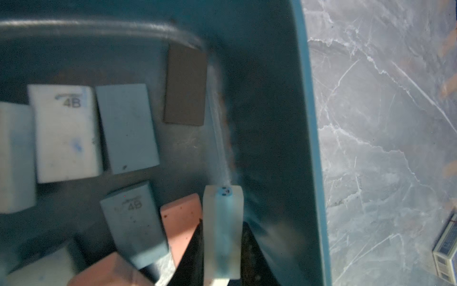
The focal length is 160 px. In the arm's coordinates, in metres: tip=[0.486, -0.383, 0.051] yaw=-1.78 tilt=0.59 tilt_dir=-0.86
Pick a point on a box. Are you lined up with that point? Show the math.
Box: pixel (267, 111)
Spot straight below the gripper: (223, 230)
Gap right in the image ≈ 0.016 m
Gap up in the image ≈ 0.064 m
Image right, in the arm's axes = (cos(yaw), sin(yaw)) = (cos(-1.78), sin(-1.78)) = (-0.208, -0.978)
Image up, in the arm's axes = (-sin(yaw), cos(yaw)) = (0.978, -0.208)
Move = gap right * image right + gap up * image up = 0.016 * (-0.208, -0.978) + 0.064 * (0.978, -0.208) = (0.059, -0.029) m
Goal = tip + move = (0.486, -0.383) + (0.059, -0.029) = (0.545, -0.412) m
Length of the move = sqrt(0.059^2 + (-0.029)^2) = 0.066 m
Lined up (within 0.02 m)? 0.066 >= 0.02, so no
